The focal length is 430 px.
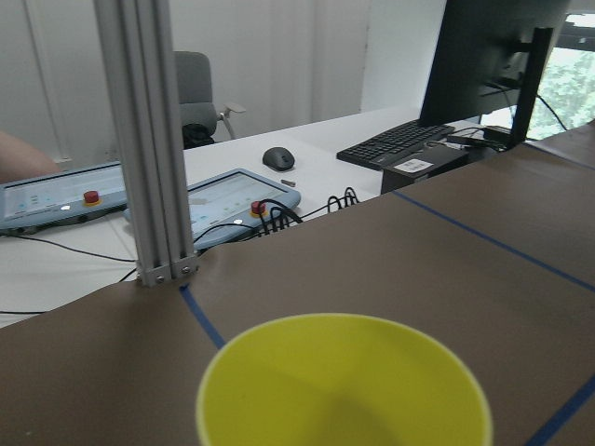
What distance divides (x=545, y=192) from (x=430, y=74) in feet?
1.076

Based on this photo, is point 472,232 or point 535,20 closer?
point 472,232

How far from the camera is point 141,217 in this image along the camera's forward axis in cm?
46.8

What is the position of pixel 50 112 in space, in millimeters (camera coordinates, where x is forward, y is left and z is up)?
(1918, 1096, 493)

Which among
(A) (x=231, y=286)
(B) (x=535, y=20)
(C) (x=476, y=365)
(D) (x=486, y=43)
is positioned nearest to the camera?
(C) (x=476, y=365)

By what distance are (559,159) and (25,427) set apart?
0.963 metres

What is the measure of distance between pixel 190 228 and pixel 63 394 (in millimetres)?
209

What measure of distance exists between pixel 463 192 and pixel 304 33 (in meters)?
1.876

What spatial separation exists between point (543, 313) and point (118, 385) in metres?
0.443

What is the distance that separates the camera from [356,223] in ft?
2.129

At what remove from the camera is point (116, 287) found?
0.511 m

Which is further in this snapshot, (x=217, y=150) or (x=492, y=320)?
(x=217, y=150)

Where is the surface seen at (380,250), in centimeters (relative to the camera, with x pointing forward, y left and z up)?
(58.4, -11.2, -3.7)

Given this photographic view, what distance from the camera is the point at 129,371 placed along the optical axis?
1.321 ft

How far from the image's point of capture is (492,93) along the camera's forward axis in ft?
3.359

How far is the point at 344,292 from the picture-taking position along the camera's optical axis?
505mm

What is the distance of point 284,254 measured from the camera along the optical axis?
1.883 ft

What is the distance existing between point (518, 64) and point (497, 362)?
33.96 inches

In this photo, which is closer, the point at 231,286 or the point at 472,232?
the point at 231,286

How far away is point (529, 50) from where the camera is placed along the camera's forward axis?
0.979 meters

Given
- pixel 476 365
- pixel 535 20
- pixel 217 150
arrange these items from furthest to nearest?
pixel 217 150 > pixel 535 20 > pixel 476 365

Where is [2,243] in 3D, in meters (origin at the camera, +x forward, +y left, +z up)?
(0.768, 0.526, -0.037)

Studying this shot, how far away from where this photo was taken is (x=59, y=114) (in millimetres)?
1938
